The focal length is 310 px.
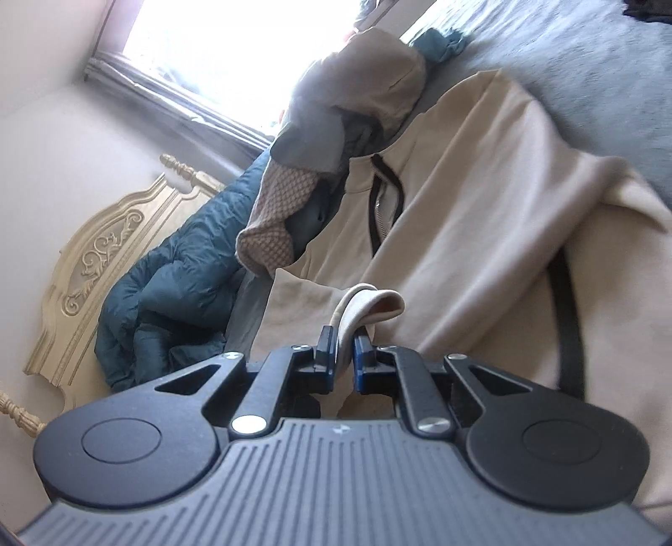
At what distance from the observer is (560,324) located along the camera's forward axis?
0.454 ft

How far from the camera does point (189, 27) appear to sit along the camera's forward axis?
6.276 feet

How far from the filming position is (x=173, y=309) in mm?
895

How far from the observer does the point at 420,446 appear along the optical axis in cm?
5.2

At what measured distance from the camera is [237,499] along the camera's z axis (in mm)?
37

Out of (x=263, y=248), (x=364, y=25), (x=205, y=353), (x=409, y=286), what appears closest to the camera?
(x=409, y=286)

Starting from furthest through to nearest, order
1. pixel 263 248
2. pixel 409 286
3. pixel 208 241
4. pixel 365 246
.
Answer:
pixel 208 241 > pixel 263 248 > pixel 365 246 > pixel 409 286

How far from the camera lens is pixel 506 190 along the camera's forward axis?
0.213 metres

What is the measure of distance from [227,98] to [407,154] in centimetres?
248.7

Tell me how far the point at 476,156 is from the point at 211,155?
2423 millimetres

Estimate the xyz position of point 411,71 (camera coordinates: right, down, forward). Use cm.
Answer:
(13.0, -35.6, 49.6)

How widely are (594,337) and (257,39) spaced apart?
9.677ft

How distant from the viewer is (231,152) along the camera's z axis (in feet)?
7.317

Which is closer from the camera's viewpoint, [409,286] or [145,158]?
[409,286]

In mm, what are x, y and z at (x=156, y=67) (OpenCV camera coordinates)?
(-1659, -1756, 2043)

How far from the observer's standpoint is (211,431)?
0.053m

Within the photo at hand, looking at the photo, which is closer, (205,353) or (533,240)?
(533,240)

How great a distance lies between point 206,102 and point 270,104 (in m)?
0.566

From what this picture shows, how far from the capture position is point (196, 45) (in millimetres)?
2017

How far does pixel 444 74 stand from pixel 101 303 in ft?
5.116

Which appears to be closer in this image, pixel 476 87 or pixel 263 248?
pixel 476 87

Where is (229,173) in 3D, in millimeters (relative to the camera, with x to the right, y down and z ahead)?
(-867, -694, 2259)

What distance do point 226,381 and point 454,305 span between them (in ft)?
0.566
